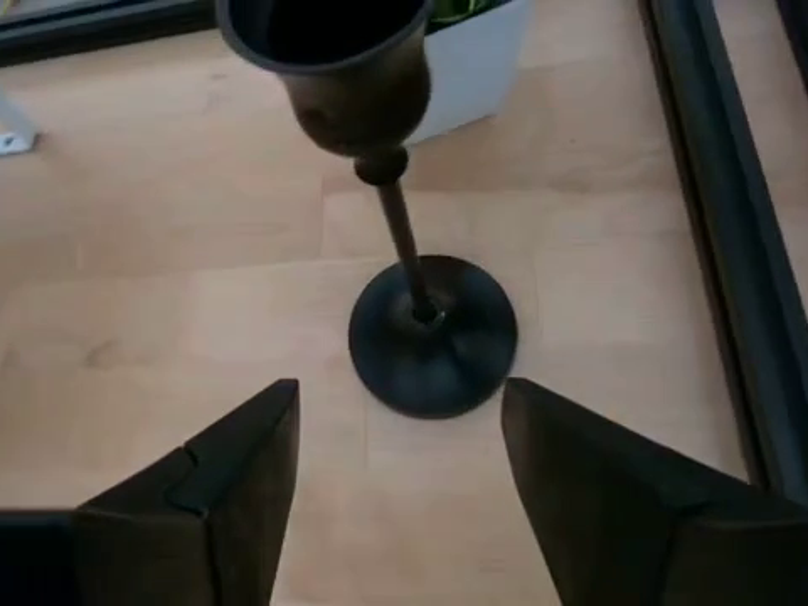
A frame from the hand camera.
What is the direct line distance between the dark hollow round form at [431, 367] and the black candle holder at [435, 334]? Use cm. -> 1.4 centimetres
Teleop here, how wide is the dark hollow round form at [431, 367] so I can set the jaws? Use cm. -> 6.9 centimetres
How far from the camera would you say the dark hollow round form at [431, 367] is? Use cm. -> 22.1 centimetres
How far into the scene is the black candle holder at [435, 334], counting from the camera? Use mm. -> 225 millimetres
